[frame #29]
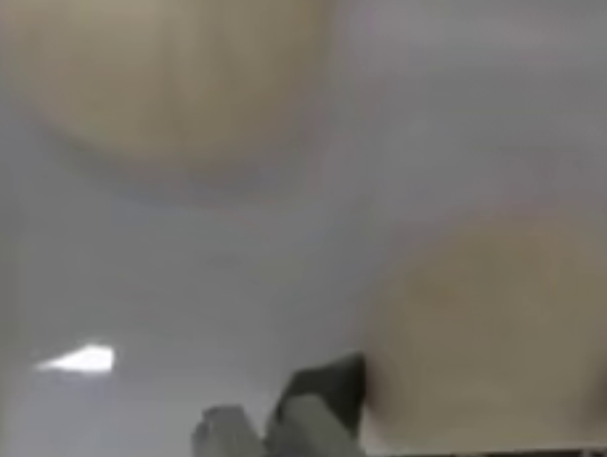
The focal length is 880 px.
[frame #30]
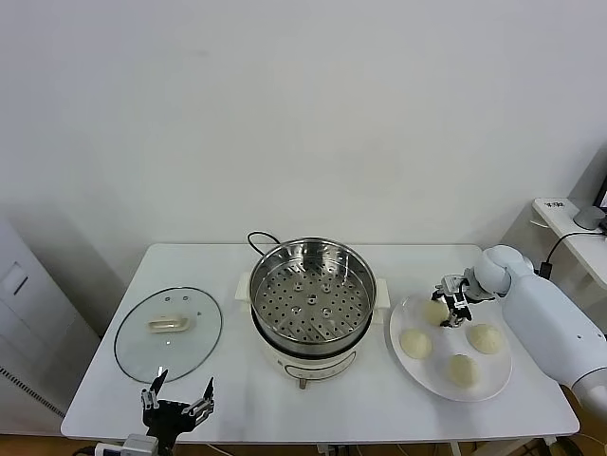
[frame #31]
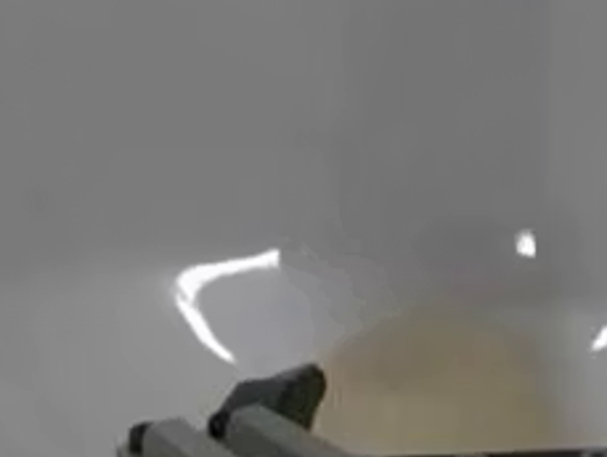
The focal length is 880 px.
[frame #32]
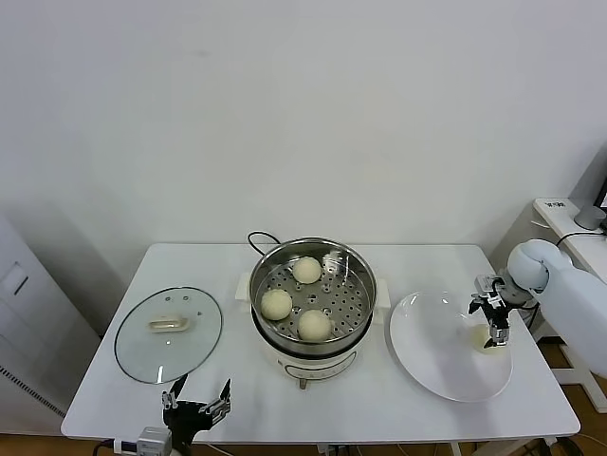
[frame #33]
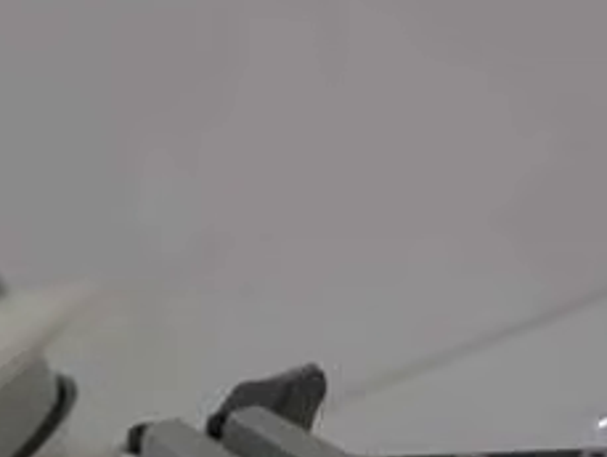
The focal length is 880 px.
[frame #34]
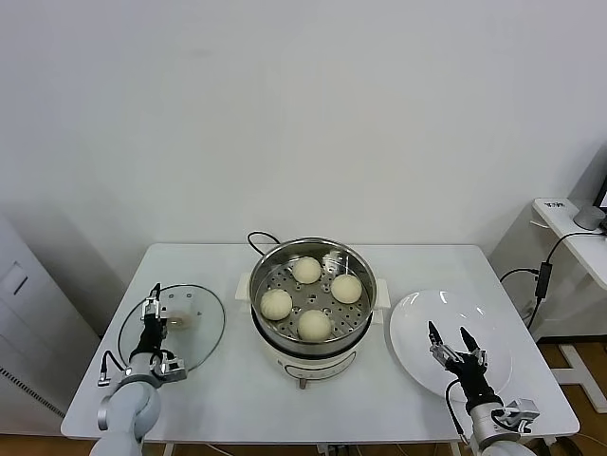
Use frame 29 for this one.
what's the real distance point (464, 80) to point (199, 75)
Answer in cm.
6.9cm
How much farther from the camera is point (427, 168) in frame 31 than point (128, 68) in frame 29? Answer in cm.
4.3cm
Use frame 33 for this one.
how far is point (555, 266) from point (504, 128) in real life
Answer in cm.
10.7cm
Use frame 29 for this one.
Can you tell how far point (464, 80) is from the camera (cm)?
23.0cm
